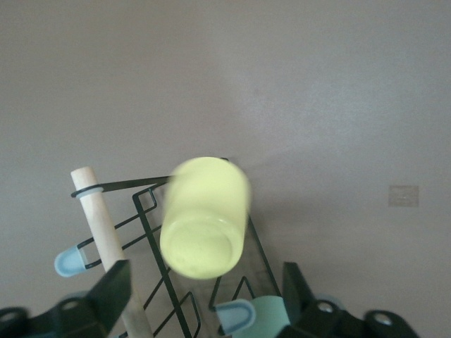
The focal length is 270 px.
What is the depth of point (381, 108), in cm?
29.6
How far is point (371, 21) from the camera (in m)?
0.295
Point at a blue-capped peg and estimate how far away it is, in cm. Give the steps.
Pixel: (235, 315)
Edge pixels: (219, 321), (254, 308)
Span in the image = sqrt((254 - 219)^2 + (321 - 308)^2) = 37 px
True span ≈ 2.5 cm
Distance = focal length * true span / span in the image = 270 * 2.5 / 37 = 18.2 cm
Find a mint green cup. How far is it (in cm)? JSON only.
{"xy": [271, 318], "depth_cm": 26.0}
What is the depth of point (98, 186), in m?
0.178
